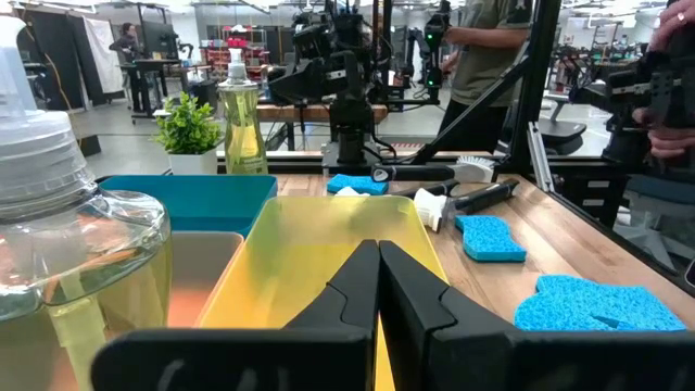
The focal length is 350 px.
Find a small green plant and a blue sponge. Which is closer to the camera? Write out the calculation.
Small green plant: at (189, 136), depth: about 69.9 cm
Blue sponge: at (576, 304), depth: about 35.3 cm
Depths: 35.3 < 69.9
Closer: blue sponge
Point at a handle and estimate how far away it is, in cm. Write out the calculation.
Position in the image: (384, 173)
Edges: (371, 173), (454, 173)
Size in pixels = 454 - 371 = 83 px
True size: about 17.8 cm
Depth = focal length * true size / size in pixels = 350 * 17.8 / 83 = 75.1 cm
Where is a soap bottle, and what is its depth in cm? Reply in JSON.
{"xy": [244, 147], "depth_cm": 60.8}
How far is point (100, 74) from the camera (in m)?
3.881
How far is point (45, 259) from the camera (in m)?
0.188
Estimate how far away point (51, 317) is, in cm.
18.4
